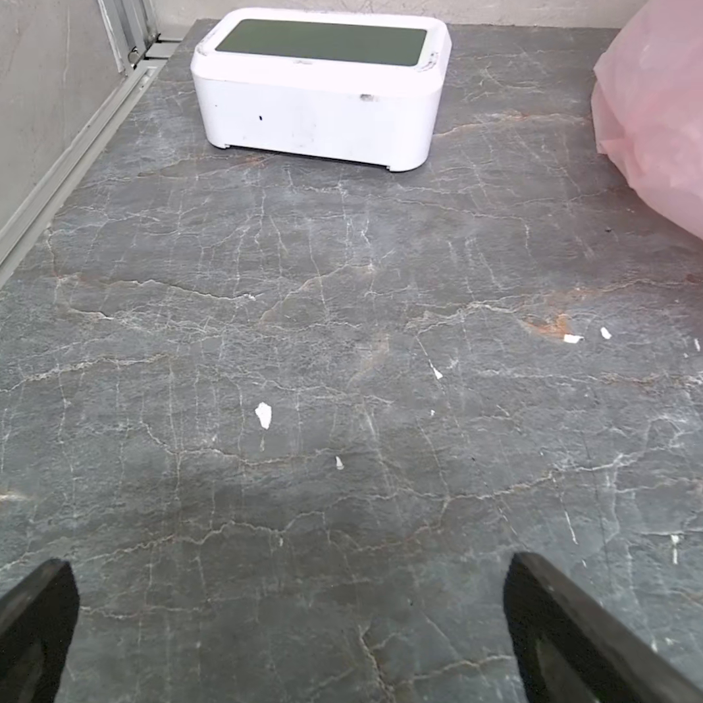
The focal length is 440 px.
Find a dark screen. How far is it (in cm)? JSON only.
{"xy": [322, 42], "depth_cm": 24.8}
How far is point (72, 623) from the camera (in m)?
0.08
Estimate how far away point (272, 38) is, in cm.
25.3
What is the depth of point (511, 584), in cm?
9.2
